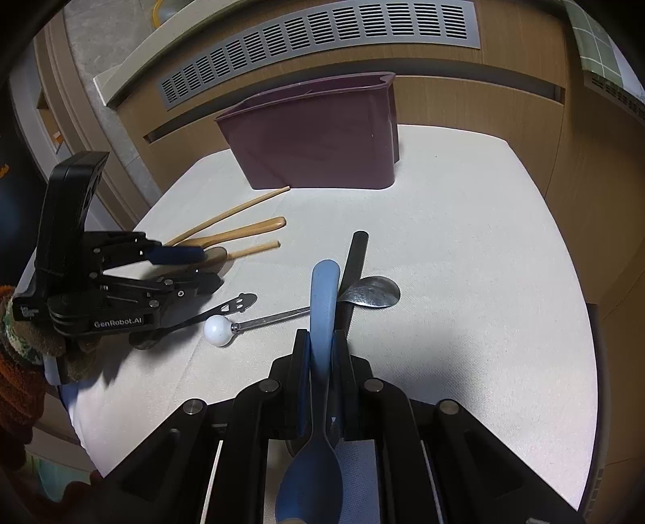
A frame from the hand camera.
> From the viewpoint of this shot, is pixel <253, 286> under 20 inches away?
Yes.
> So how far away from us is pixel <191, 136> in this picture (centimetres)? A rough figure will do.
43 centimetres.
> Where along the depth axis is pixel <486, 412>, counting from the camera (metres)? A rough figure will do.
0.10 metres.
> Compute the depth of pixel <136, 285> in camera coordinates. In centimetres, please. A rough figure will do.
14 centimetres.
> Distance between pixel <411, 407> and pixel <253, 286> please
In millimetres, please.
153 millimetres.
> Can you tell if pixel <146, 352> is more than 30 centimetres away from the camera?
No.
